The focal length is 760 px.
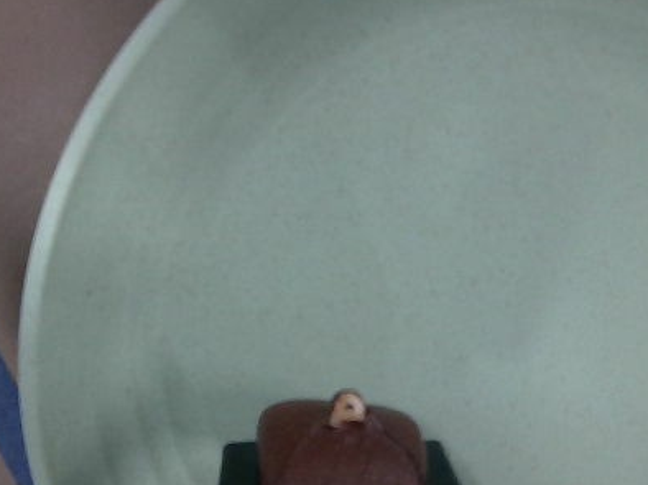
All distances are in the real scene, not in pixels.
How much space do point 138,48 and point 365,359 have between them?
8.0 cm

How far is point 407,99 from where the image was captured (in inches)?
5.97

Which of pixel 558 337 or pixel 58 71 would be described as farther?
pixel 558 337

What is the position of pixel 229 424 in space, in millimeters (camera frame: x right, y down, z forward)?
(-20, 39, 162)

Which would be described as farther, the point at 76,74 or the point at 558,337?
the point at 558,337

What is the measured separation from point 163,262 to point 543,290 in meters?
0.080

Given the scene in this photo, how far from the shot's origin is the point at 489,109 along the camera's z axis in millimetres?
154

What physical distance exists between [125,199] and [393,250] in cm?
5.6

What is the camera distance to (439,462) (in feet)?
0.490

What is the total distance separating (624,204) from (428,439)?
64mm

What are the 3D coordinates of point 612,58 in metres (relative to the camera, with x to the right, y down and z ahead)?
(0.058, -0.037, 0.155)

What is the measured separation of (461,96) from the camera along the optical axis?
0.502 ft

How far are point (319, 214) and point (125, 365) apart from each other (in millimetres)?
49

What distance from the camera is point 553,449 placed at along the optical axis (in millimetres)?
174

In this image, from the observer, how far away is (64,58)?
144 mm

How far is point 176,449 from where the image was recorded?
0.159 metres

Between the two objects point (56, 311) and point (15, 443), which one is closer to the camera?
point (56, 311)

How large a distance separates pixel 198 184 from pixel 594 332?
0.298 feet

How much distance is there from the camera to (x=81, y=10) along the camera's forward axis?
0.468 feet

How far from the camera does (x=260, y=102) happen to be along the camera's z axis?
0.145 metres

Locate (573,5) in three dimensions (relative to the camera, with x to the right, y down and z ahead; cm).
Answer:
(4.9, -4.6, 15.0)
